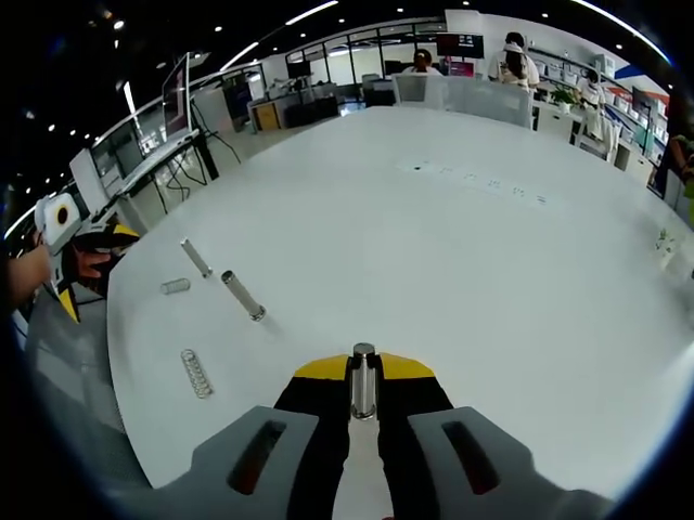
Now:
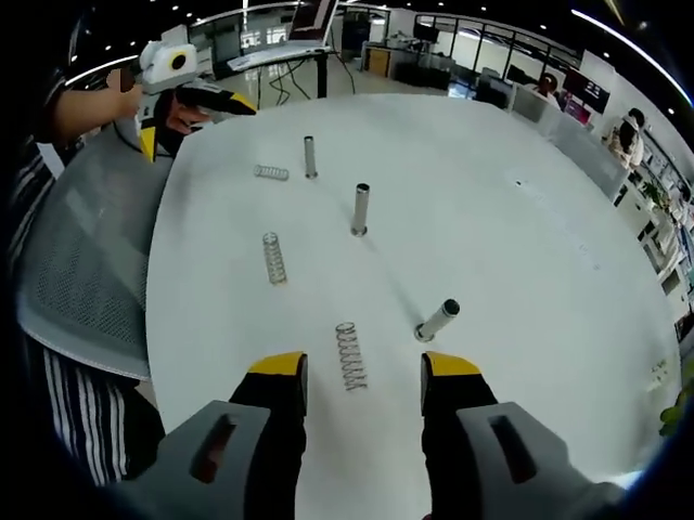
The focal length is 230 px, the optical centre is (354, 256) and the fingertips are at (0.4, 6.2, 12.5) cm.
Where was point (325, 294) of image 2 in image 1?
[246, 390]
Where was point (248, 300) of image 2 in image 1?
[191, 419]
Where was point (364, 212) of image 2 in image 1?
[248, 296]
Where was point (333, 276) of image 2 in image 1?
[248, 371]
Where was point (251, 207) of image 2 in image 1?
[168, 329]
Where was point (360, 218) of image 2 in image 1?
[248, 303]
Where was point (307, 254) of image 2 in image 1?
[220, 357]
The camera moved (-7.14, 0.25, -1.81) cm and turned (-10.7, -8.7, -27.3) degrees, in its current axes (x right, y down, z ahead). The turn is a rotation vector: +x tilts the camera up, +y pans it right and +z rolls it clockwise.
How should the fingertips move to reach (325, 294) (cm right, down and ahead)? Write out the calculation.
Match in image 1: (246, 390)
Lens distortion: too large to triangulate
Depth ≈ 19.2 cm
Right of the camera = (x − centre x) × depth / focal length = (325 − 354) × 19.2 / 230 = -2.4 cm
Down from the camera = (y − centre y) × depth / focal length = (294 − 256) × 19.2 / 230 = 3.2 cm
Offset = (right, down, depth) − fingertips = (-2.4, 3.2, 19.2) − (0.4, 6.2, 12.5) = (-2.8, -3.0, 6.7) cm
Would the fingertips close on that exact spot? no
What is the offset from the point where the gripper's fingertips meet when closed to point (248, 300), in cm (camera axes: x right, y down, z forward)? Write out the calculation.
Match in image 1: (191, 419)
Lens distortion: too large to triangulate
Depth ≈ 18.3 cm
Right of the camera ≈ -9.3 cm
Down from the camera ≈ 3.8 cm
Offset = (right, down, depth) − fingertips = (-9.3, 3.8, 18.3) − (0.4, 6.2, 12.5) = (-9.7, -2.4, 5.8) cm
Would the fingertips close on that exact spot? no
